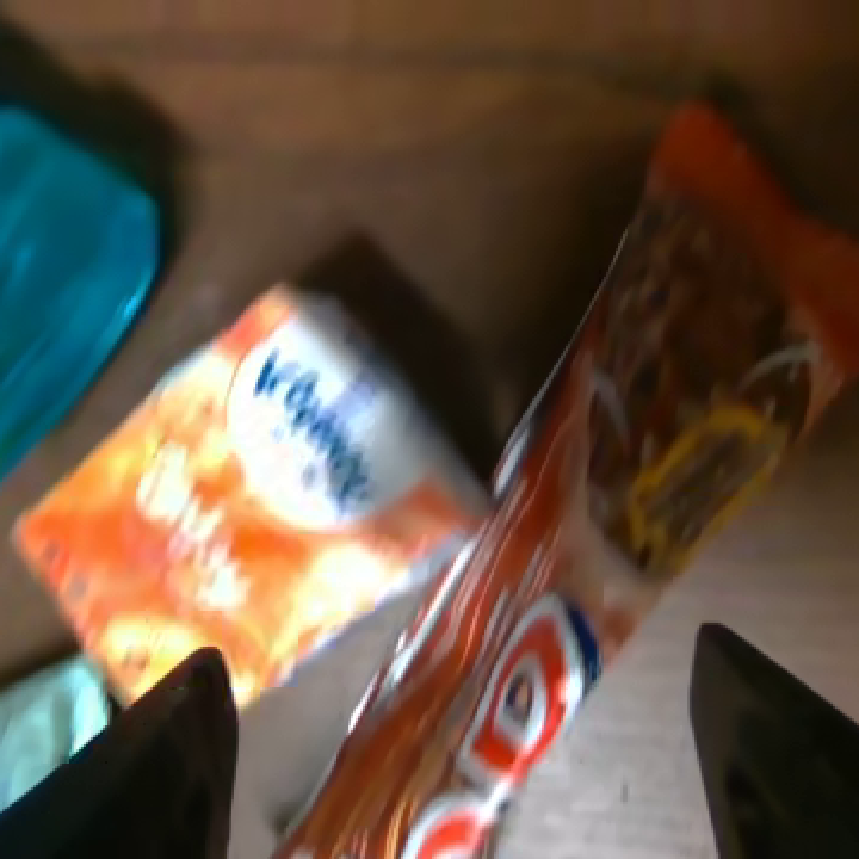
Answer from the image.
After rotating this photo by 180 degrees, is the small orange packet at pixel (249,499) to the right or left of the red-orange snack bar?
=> right
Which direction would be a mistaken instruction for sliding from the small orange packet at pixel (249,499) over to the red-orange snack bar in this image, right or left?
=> left
